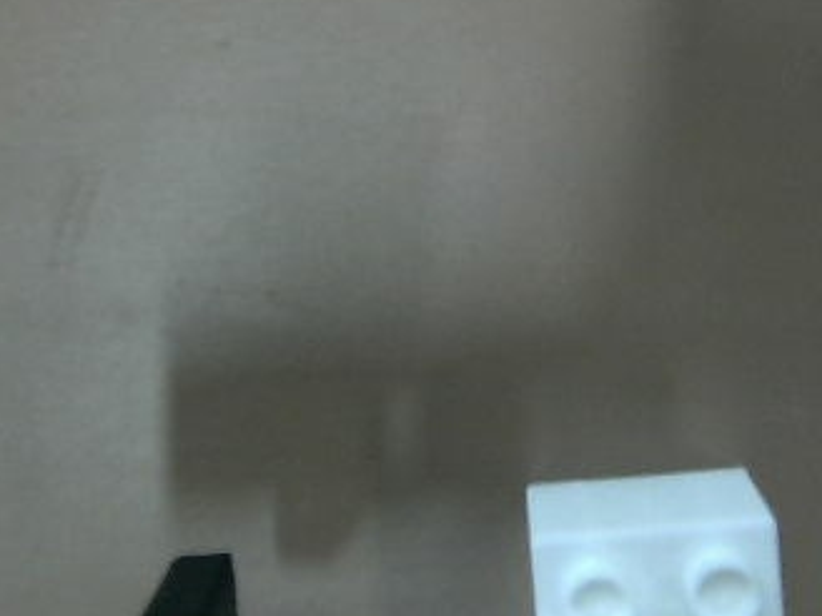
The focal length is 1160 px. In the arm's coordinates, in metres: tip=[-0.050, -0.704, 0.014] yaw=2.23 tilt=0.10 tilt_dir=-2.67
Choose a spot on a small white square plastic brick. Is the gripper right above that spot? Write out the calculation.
Small white square plastic brick: pixel (660, 612)
Where the gripper would land: (597, 563)
Gap right in the picture: about 0.008 m
Gap up in the picture: about -0.003 m
Picture right, in the arm's axes = (cos(yaw), sin(yaw)) = (cos(2.23), sin(2.23)) = (-0.612, 0.790)
Picture up, in the arm's axes = (-sin(yaw), cos(yaw)) = (-0.790, -0.612)
Move = gap right * picture right + gap up * picture up = 0.008 * (-0.612, 0.790) + (-0.003) * (-0.790, -0.612) = (-0.003, 0.008) m
Target = tip + move = (-0.050, -0.704) + (-0.003, 0.008) = (-0.053, -0.696) m
Distance to move = sqrt((-0.003)^2 + 0.008^2) = 0.009 m
Lined up (within 0.02 m)? 0.009 < 0.02, so yes
